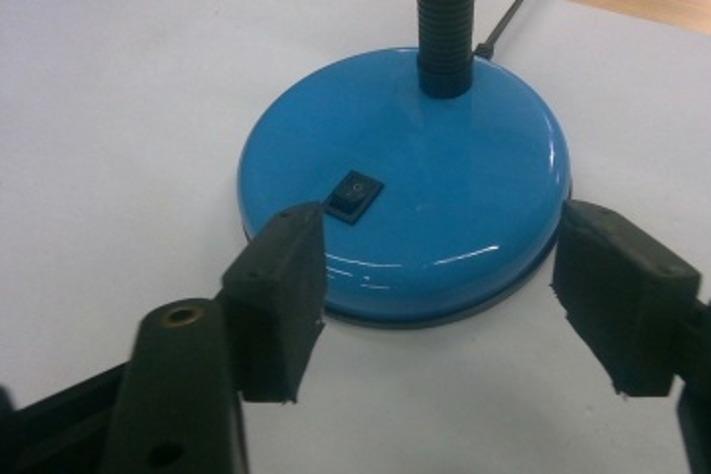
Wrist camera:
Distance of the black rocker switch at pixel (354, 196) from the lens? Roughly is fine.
16 cm

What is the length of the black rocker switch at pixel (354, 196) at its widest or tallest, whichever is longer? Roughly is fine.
2 cm

